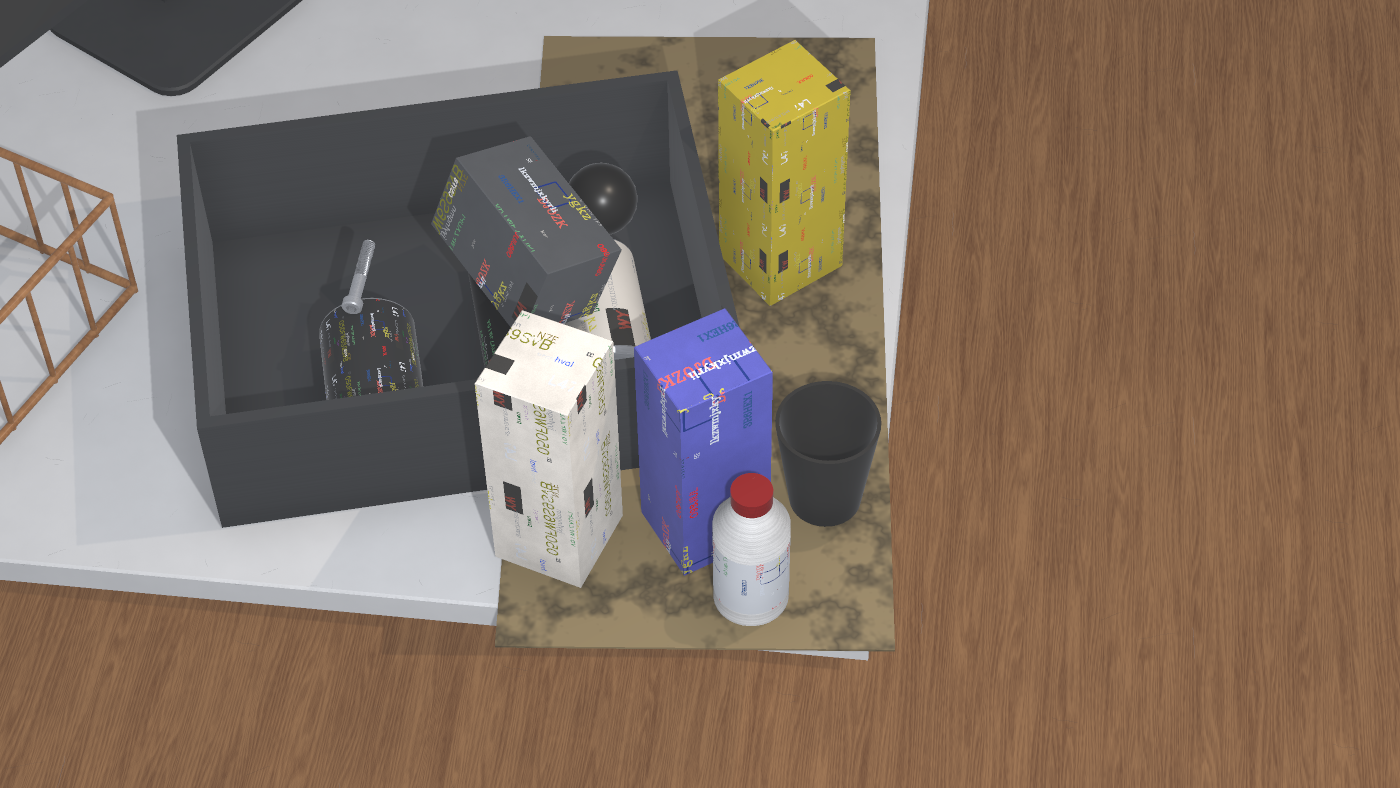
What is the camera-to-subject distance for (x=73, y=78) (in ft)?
7.553

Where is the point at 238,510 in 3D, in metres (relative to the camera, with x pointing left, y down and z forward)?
(0.345, 0.087, 1.980)

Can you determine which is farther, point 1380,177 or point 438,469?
point 1380,177

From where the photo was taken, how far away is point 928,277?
3.212 meters

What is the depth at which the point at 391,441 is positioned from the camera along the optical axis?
6.392 feet

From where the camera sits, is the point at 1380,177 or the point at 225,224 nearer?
the point at 225,224

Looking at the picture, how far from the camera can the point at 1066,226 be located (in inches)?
128.47

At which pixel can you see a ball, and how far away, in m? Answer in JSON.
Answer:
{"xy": [606, 194], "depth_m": 2.040}

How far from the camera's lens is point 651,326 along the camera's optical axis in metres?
2.110

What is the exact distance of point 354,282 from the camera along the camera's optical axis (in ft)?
6.650

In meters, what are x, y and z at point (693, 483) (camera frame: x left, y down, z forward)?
(0.005, 0.063, 1.879)

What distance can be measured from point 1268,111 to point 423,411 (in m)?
1.767

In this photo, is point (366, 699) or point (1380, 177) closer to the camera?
point (366, 699)

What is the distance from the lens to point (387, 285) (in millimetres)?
2140

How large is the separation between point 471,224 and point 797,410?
11.10 inches

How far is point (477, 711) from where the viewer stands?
282.9cm

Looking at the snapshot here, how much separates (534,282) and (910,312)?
4.219 ft

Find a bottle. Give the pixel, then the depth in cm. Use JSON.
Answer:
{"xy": [751, 553], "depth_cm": 186.2}

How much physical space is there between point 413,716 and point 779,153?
3.440 feet
